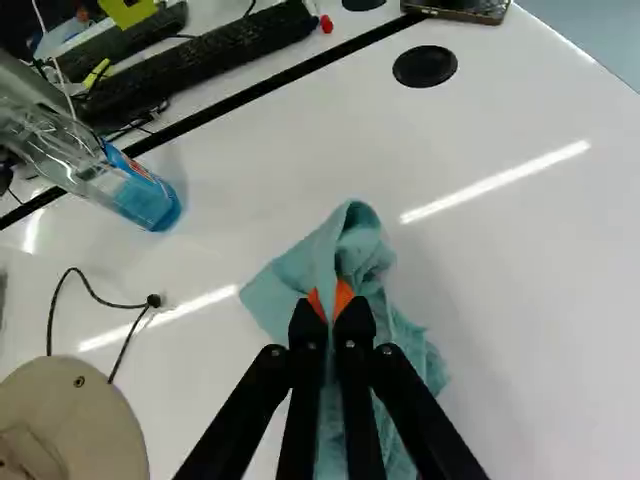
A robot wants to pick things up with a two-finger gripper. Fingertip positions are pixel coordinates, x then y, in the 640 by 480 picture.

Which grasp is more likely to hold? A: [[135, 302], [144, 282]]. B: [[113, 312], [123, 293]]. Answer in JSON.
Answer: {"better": "B", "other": "misses"}

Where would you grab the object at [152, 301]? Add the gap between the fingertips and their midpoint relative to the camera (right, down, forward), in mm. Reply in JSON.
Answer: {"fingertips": [[106, 321], [127, 283]], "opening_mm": 50, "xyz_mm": [-268, 68, 297]}

